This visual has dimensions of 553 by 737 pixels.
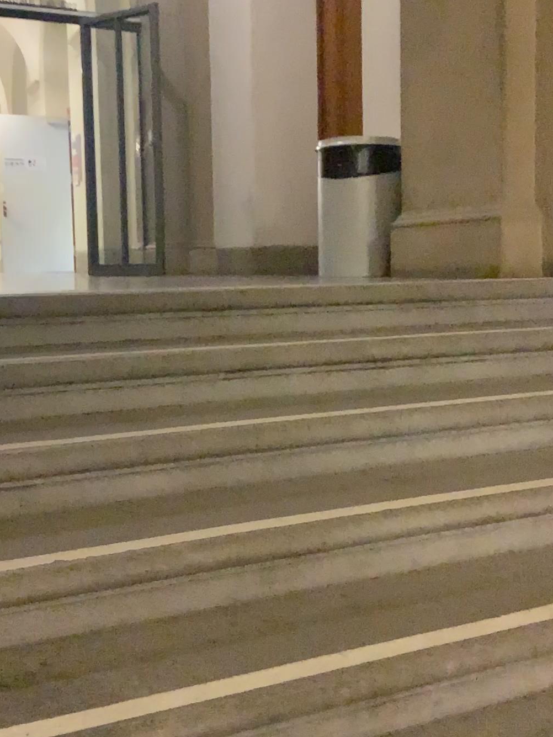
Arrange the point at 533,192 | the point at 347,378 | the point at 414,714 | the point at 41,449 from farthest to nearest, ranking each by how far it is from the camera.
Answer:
1. the point at 533,192
2. the point at 347,378
3. the point at 41,449
4. the point at 414,714

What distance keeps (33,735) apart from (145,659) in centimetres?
27

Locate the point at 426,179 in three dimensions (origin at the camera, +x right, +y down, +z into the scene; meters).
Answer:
(0.68, -0.86, 3.93)

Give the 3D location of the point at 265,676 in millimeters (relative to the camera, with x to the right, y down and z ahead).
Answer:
(-19, 518, 1522)

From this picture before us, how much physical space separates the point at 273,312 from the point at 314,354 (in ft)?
0.89

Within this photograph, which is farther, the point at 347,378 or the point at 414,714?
the point at 347,378

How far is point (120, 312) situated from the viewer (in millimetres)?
2640

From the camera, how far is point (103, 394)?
2267 millimetres

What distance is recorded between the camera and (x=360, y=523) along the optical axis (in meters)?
2.00

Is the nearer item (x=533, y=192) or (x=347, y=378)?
(x=347, y=378)

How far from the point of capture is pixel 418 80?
3903mm

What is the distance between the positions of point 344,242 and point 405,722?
10.3ft

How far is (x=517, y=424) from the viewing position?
2476mm

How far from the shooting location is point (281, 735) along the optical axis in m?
1.57

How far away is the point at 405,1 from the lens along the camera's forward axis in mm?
3874

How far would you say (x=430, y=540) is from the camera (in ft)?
6.68

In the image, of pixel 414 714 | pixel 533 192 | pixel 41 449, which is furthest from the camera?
pixel 533 192

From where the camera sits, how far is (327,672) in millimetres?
1566

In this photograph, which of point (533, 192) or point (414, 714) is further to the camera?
point (533, 192)

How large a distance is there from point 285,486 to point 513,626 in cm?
61

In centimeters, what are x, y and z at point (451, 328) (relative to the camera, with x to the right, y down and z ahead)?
(59, -13, 297)

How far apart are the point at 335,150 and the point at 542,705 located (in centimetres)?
330

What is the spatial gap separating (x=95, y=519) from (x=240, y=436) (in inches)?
18.5
